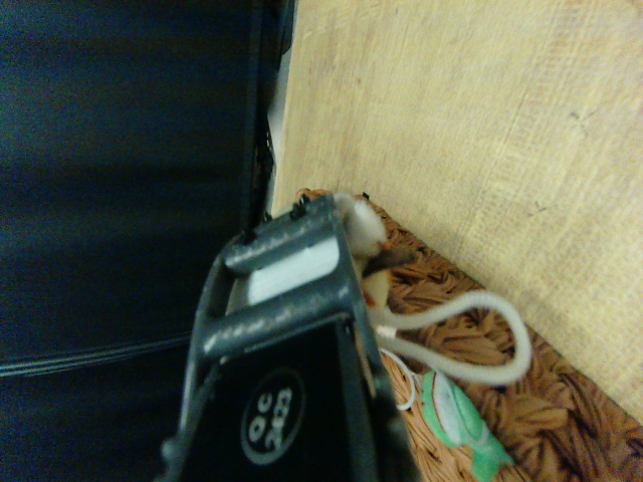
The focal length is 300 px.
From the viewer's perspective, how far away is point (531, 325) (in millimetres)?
147
